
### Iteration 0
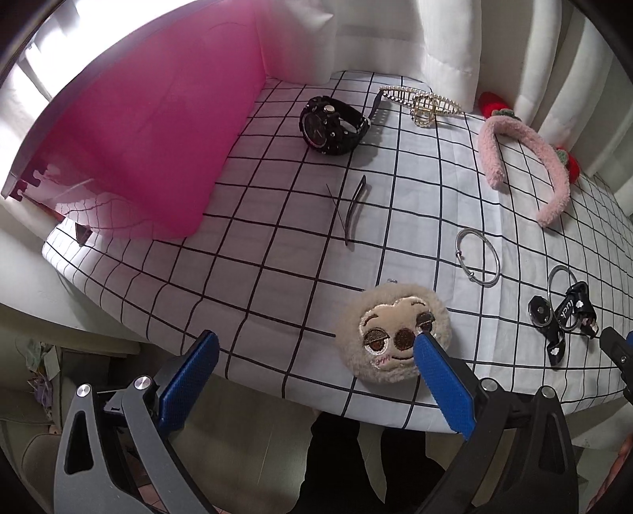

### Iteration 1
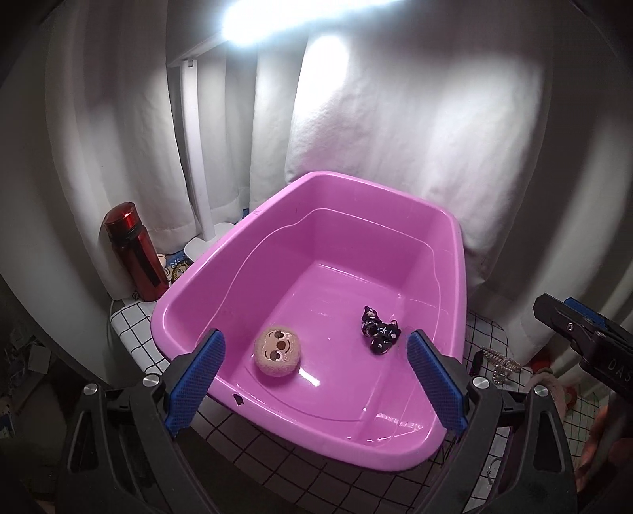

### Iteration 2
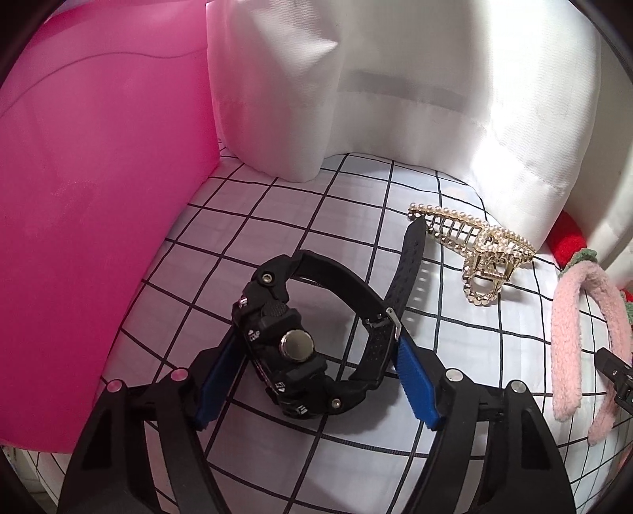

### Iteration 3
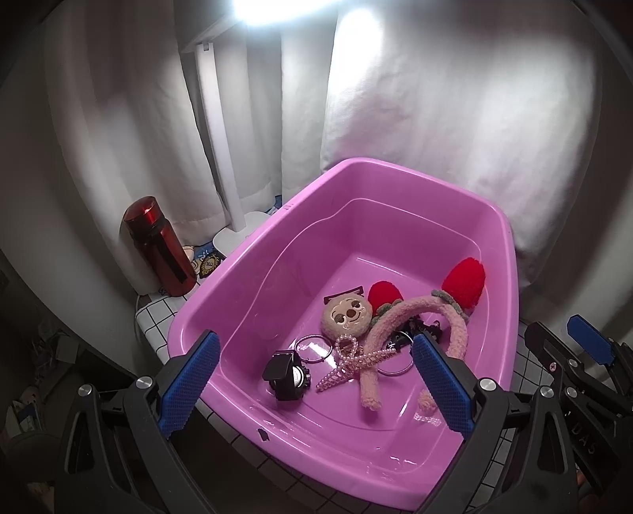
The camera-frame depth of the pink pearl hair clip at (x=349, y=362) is 11.0 inches.
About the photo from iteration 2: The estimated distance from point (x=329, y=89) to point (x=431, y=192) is 4.8 inches.
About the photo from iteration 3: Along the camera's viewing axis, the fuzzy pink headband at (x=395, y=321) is 12.5 inches out.
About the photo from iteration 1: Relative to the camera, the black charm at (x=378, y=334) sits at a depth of 14.1 inches.
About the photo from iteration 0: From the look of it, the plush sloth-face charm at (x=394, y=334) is 5.2 inches from the camera.
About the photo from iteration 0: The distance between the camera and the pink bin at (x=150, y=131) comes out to 4.5 inches.
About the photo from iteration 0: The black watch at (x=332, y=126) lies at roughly 7.5 inches from the camera.
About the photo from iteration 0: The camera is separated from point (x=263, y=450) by 27.5 inches.
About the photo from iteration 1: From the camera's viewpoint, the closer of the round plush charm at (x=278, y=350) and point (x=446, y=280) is point (x=446, y=280).
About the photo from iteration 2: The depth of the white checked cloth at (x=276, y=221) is 6.6 inches.
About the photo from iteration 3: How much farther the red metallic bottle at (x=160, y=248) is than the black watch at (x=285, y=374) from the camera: 4.6 inches.
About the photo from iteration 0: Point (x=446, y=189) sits 8.0 inches from the camera.
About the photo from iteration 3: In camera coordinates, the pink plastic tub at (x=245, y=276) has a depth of 8.5 inches.
